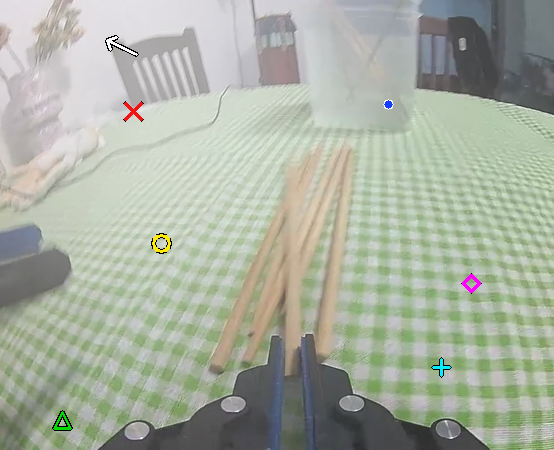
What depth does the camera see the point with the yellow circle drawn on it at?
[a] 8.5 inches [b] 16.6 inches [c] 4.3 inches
[a]
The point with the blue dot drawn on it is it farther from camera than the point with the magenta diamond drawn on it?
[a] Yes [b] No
[a]
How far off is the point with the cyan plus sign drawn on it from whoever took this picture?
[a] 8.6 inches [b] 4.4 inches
[b]
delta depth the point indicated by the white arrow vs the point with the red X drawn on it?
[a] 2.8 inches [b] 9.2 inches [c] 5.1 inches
[c]
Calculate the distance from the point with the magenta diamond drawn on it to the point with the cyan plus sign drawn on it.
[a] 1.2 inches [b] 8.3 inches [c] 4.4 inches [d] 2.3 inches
[d]
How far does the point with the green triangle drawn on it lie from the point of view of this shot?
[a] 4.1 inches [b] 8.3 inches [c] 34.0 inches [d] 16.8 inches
[a]
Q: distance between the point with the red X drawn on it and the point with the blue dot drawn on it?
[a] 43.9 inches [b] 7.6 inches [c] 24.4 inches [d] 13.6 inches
[c]
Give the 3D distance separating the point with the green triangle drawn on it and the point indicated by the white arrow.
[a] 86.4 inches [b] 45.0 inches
[b]
